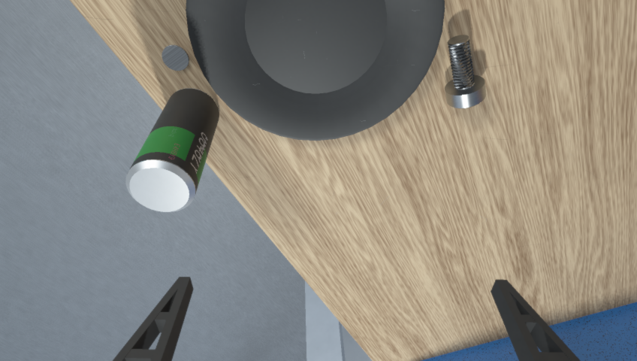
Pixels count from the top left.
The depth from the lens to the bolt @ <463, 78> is 0.37 meters.
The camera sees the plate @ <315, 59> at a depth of 0.38 meters.
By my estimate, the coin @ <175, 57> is 0.37 meters from the camera.
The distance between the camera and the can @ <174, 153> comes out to 0.31 meters.
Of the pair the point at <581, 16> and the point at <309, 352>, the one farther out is the point at <309, 352>.
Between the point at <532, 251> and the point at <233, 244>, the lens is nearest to the point at <532, 251>.
